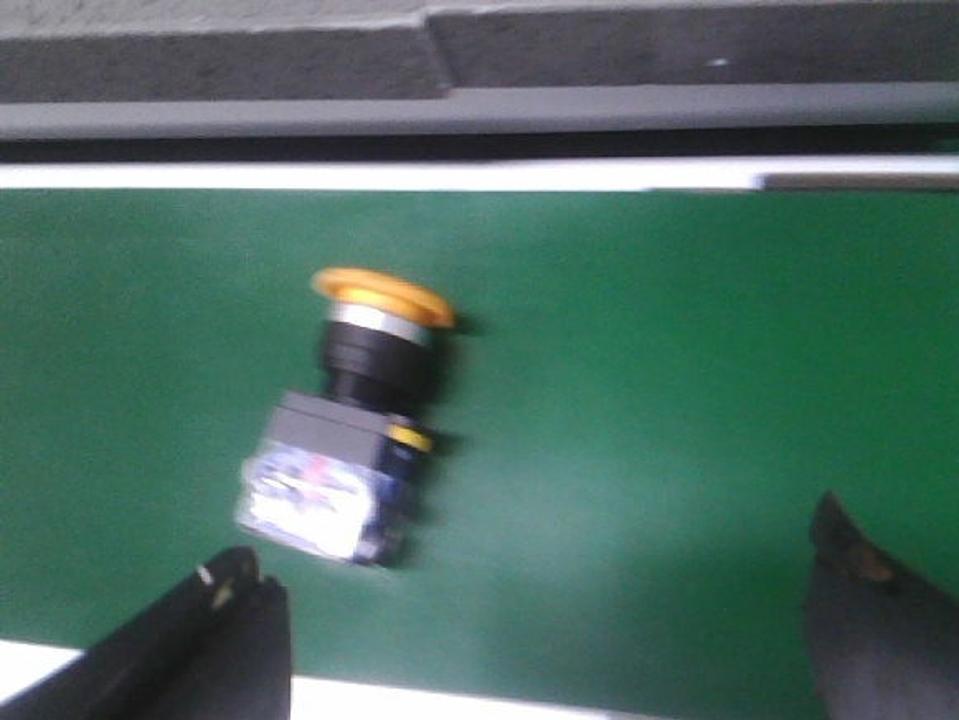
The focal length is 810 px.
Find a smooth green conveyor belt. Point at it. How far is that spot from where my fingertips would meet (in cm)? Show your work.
Where the fingertips would meet: at (543, 600), depth ≈ 11.7 cm
Smooth green conveyor belt: at (680, 364), depth ≈ 23.2 cm
Ahead = object depth − fingertip depth = 23.2 − 11.7 = 11.5 cm
Right of the fingertips ≈ 4.2 cm
Down from the fingertips ≈ -3.6 cm
Distance = √(ahead² + right² + down²) = √(11.5² + 4.2² + (-3.6)²) = 12.8 cm
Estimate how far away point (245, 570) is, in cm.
10.3
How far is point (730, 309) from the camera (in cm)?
23.4
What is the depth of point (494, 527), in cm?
22.6
